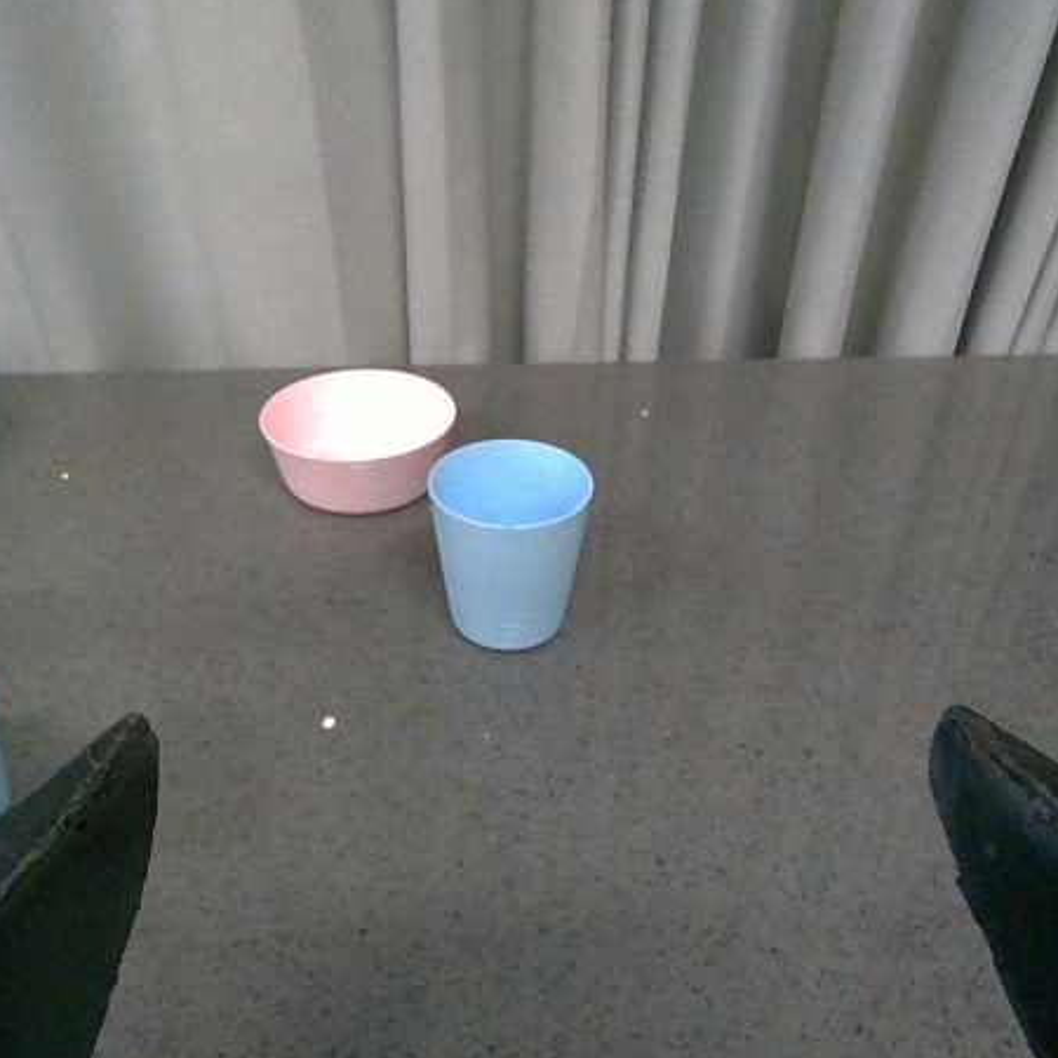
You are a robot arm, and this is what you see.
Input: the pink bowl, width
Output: 11.2 cm
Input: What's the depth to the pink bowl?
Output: 61.9 cm
